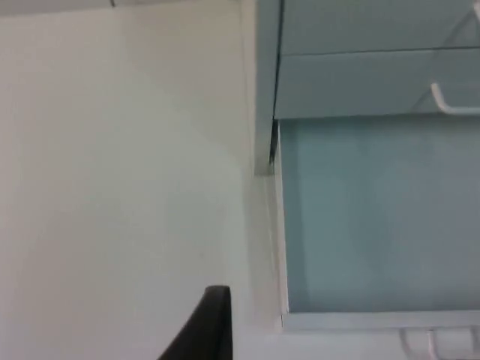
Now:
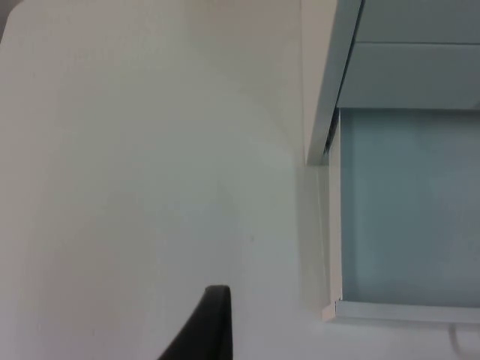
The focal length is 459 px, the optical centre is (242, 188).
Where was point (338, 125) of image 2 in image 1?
[278, 137]
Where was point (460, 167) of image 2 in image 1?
[402, 170]
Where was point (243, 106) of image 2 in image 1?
[188, 120]
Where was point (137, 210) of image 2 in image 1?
[82, 233]
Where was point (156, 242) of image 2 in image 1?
[102, 266]
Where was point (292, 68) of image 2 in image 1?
[236, 80]
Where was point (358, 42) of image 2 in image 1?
[285, 55]
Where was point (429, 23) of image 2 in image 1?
[351, 34]
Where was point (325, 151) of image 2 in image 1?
[271, 161]
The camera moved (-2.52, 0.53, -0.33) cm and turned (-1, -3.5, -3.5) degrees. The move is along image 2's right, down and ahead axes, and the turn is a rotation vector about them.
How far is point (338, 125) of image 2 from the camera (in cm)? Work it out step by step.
In image 1: (278, 137)
Lens distortion: small
Corrected for the turn = (278, 137) rotated by (1, 3.5, 3.5) degrees = (310, 132)
Shift in x = 310 - 338 = -28 px
Pixels from centre = 310 - 242 = 68 px
Depth = (focal length × move right - pixels from centre × move ahead) / shift = (459 × (-2.52) - 68 × (-0.33)) / (-28) = (-1156.68 - (-22.44)) / (-28) = -1134.24 / (-28) = 40.5 cm
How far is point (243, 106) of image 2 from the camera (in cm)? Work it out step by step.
In image 1: (188, 120)
Lens distortion: small
Corrected for the turn = (188, 120) rotated by (1, 3.5, 3.5) degrees = (221, 110)
Shift in x = 221 - 243 = -22 px
Pixels from centre = 221 - 242 = -21 px
Depth = (focal length × move right - pixels from centre × move ahead) / shift = (459 × (-2.52) - (-21) × (-0.33)) / (-22) = (-1156.68 - 6.93) / (-22) = -1163.61 / (-22) = 52.9 cm
